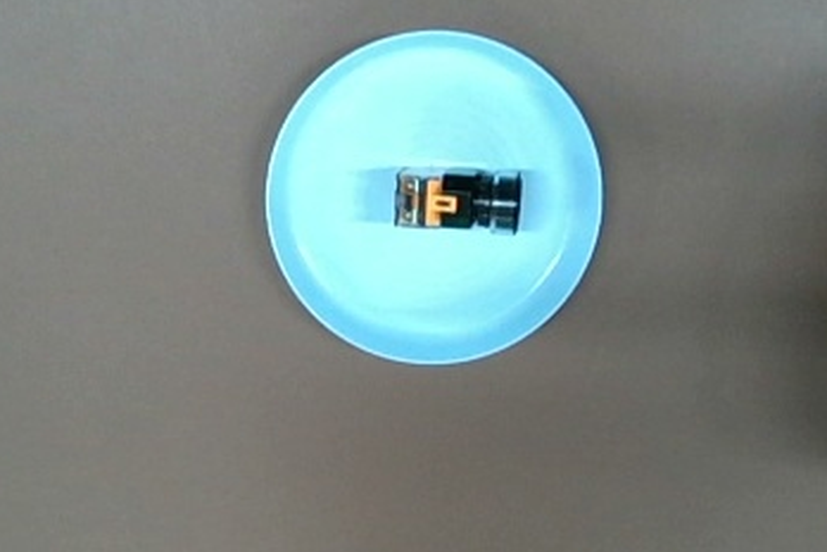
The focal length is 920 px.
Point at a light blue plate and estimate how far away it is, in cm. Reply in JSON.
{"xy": [436, 101], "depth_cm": 50.8}
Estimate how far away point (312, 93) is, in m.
0.50
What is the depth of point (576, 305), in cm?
54.6
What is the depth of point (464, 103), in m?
0.51
